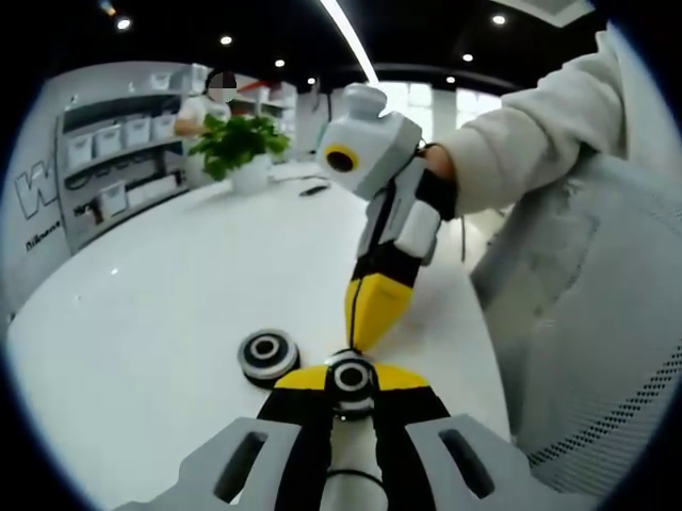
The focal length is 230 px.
Give the depth of the metal wheel at (352, 377) relative to the camera. Measure in m.
Answer: 0.120 meters
ok so pixel (237, 150) and pixel (492, 425), which one is further away from the camera in this shot
Answer: Pixel (237, 150)
Pick the nearer of pixel (216, 199) and pixel (192, 400).
Answer: Pixel (192, 400)
Does pixel (265, 86) appear closer to the camera than pixel (375, 121) in this picture?
Answer: Nope
is pixel (383, 241) closer than 0.3 meters to the camera
Answer: Yep
